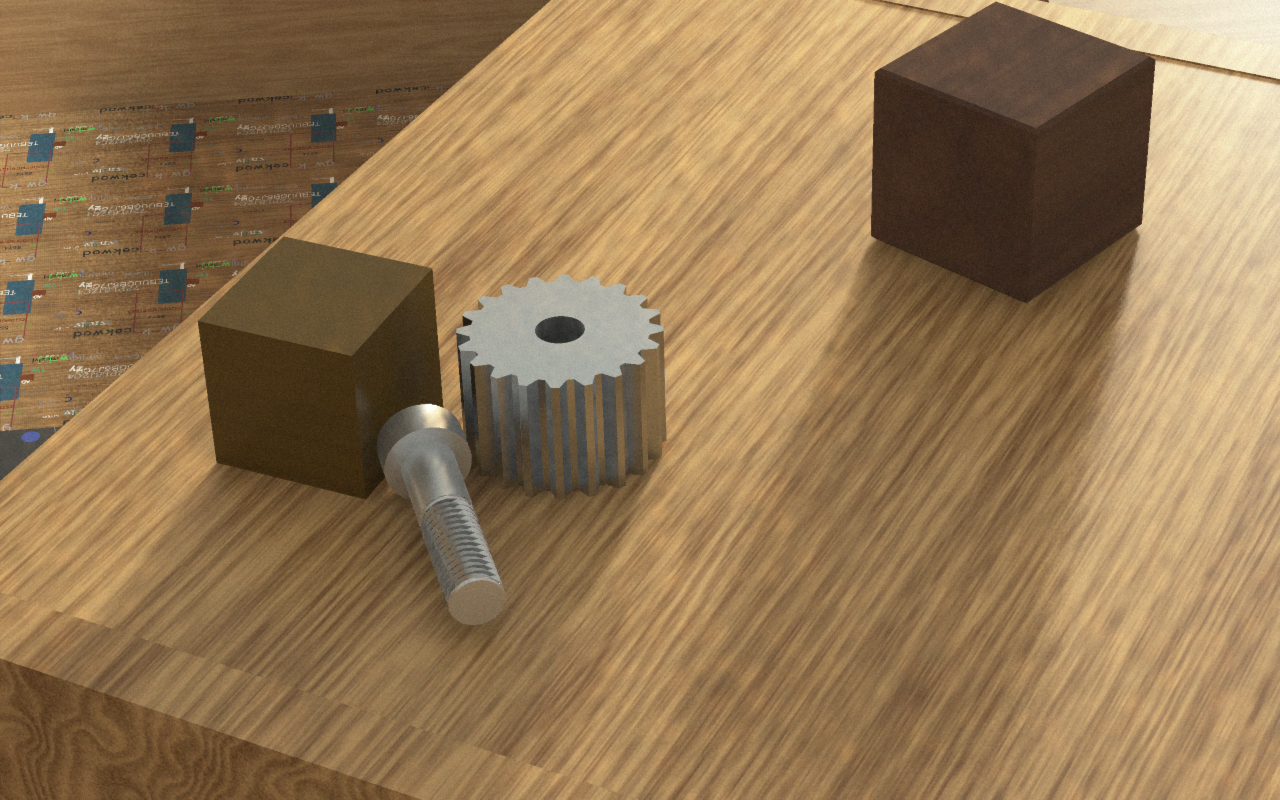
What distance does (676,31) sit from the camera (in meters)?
0.654

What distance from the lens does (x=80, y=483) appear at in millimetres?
516

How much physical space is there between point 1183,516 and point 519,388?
11.6 cm

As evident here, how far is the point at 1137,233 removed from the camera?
577mm

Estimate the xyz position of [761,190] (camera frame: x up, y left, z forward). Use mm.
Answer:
(43, -25, 595)

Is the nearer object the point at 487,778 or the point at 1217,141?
the point at 487,778

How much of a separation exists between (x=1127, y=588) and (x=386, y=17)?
2.869 m

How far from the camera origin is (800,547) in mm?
495

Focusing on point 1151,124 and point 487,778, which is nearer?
point 487,778

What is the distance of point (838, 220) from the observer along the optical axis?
58.4 centimetres

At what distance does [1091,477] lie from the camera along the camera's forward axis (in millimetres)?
510

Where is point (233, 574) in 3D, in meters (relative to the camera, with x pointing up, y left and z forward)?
(-0.030, 0.069, 0.493)

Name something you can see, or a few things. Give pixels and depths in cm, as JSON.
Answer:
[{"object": "gear", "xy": [562, 385], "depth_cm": 49.6}]

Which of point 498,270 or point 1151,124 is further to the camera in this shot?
point 1151,124

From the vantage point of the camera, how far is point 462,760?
452mm

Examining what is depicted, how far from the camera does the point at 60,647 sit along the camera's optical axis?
1.566 ft

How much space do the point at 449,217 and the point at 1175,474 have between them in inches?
6.39

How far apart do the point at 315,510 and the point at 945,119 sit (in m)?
0.142
